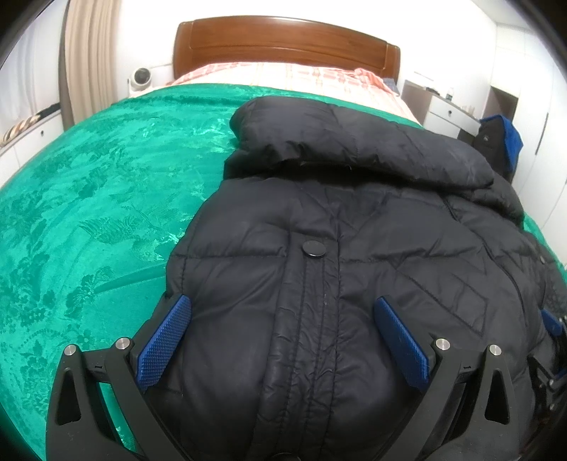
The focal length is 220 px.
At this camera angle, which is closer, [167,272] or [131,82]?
[167,272]

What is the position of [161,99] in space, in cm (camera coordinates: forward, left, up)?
(47.6, 34.2, 38.8)

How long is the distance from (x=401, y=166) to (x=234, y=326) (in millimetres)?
205

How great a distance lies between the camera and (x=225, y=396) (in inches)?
2.75

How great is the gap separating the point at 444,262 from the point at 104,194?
12.49 inches

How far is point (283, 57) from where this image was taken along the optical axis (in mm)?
1188

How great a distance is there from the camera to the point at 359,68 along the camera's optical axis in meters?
1.198

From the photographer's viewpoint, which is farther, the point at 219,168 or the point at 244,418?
the point at 219,168

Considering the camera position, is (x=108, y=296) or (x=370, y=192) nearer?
(x=108, y=296)

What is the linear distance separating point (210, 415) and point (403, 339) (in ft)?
0.284

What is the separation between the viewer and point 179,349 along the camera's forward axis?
0.086 m

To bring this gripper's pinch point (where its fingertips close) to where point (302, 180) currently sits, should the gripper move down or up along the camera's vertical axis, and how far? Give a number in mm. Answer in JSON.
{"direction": "up", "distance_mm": 82}

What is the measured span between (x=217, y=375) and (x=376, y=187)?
196 millimetres

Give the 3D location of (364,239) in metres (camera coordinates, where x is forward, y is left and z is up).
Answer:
(0.140, -0.056, -0.004)

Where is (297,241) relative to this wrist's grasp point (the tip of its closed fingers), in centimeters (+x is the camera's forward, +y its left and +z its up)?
(0.2, -1.0, 3.1)

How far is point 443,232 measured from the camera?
0.153 m

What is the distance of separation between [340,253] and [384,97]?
150.9 centimetres

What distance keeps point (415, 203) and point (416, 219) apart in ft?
0.098

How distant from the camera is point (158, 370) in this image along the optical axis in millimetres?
63

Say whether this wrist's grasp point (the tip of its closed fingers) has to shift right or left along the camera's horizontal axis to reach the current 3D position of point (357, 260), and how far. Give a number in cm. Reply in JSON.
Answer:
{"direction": "right", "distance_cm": 4.7}

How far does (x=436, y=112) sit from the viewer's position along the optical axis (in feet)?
3.689

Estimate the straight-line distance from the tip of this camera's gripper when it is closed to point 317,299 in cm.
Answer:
3.2

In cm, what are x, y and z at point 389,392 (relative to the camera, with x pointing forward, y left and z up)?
(7.0, -4.8, -7.0)

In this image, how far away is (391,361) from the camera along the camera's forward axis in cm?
8.2

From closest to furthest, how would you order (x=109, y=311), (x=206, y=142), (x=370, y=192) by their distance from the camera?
(x=109, y=311) → (x=370, y=192) → (x=206, y=142)

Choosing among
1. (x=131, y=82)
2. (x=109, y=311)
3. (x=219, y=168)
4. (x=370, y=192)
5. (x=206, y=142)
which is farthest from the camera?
(x=131, y=82)

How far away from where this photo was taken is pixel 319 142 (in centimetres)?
18.2
